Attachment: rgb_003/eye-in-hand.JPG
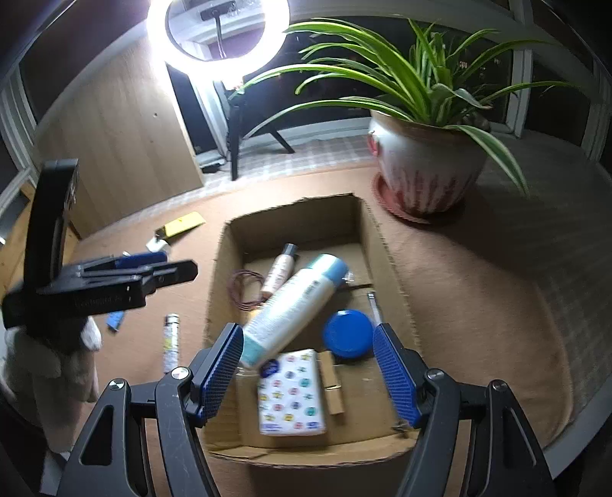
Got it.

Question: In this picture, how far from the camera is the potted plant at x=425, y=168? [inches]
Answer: 8.6 inches

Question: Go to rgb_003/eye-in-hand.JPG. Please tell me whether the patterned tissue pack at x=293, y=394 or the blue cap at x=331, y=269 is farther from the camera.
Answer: The blue cap

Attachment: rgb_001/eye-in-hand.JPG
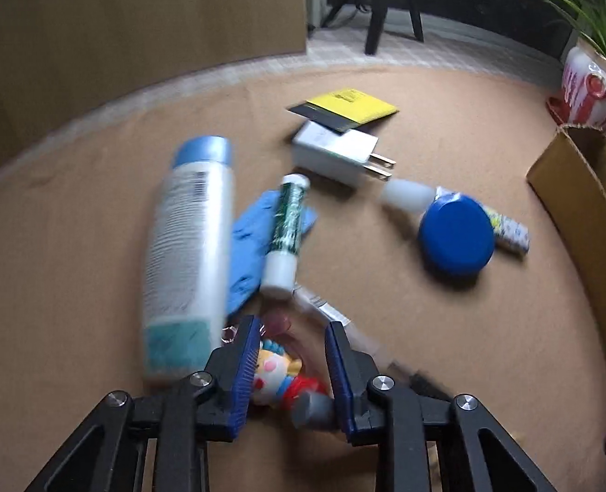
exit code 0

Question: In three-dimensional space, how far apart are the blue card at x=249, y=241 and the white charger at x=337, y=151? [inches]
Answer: 3.0 inches

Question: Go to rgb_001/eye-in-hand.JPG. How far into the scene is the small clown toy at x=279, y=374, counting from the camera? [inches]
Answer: 4.4 inches

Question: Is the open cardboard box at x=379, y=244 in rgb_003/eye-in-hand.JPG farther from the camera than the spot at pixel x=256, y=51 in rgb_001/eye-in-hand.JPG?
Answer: No

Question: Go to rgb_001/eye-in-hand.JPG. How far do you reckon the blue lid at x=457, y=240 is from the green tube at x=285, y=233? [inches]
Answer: 3.9 inches

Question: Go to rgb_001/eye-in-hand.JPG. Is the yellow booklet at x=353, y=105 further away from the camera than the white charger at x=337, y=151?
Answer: Yes

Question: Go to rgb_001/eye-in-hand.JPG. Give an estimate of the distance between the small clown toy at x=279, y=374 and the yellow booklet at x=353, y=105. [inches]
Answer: 8.0 inches

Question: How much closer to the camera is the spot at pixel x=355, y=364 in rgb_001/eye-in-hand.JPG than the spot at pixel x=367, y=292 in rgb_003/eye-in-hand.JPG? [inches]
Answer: 6.6 inches

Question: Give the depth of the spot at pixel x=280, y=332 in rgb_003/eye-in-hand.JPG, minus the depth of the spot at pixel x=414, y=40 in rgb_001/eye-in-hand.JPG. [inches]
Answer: -5.4 inches

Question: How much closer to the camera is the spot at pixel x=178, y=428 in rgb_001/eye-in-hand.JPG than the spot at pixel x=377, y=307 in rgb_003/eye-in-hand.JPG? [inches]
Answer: 7.2 inches

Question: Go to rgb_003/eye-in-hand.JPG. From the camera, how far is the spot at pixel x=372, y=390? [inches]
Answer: 7.6 inches

